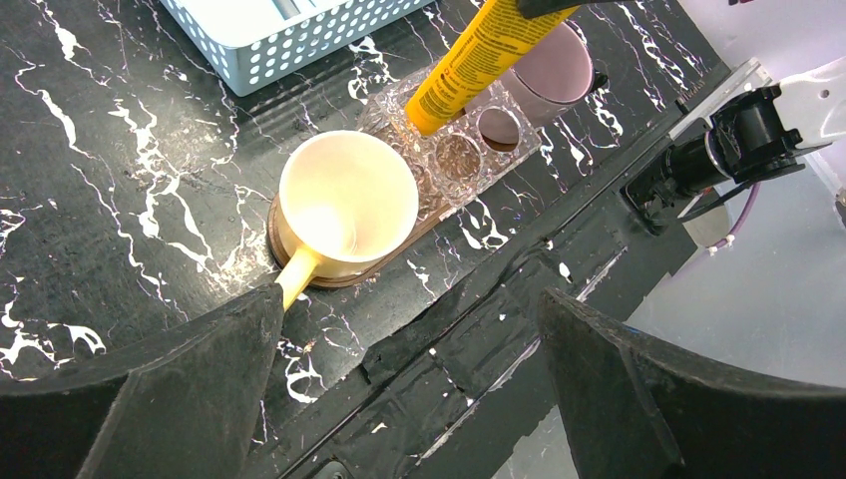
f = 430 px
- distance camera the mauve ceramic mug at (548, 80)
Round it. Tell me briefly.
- About 16 in from the camera.
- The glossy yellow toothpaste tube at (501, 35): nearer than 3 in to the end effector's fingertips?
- No.
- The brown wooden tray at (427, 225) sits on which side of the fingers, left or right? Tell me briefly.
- I'd say right.
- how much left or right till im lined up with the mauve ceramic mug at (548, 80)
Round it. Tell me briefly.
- Maybe 5 in right.
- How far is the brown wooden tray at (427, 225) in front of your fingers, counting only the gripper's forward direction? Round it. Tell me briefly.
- 6 in.
